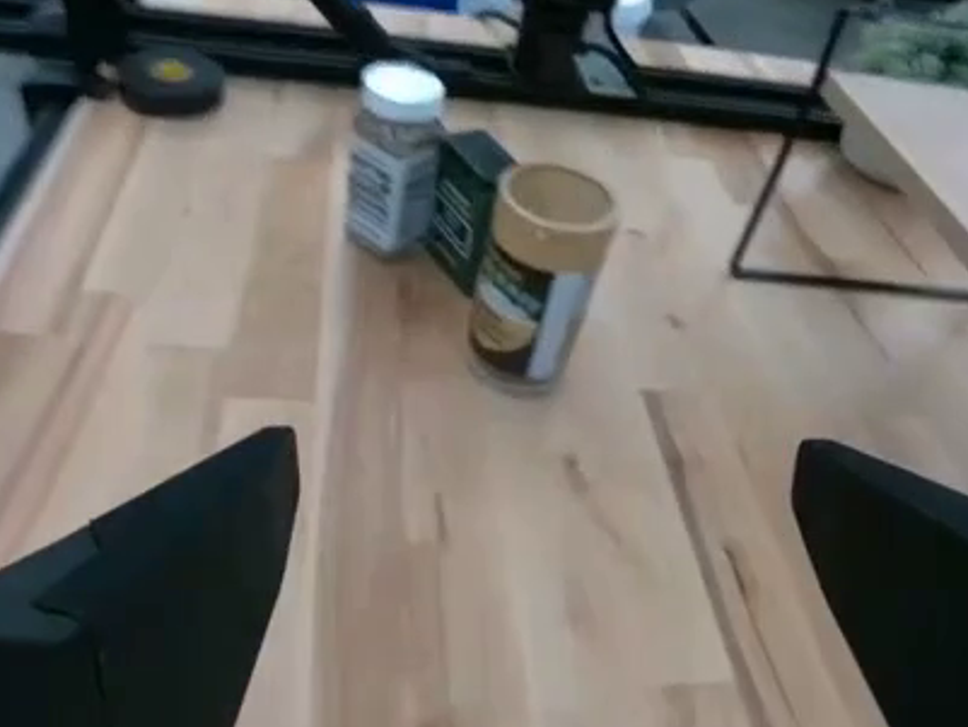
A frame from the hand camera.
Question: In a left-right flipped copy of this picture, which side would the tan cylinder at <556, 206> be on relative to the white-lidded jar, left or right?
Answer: left

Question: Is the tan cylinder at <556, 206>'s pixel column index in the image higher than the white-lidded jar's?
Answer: yes

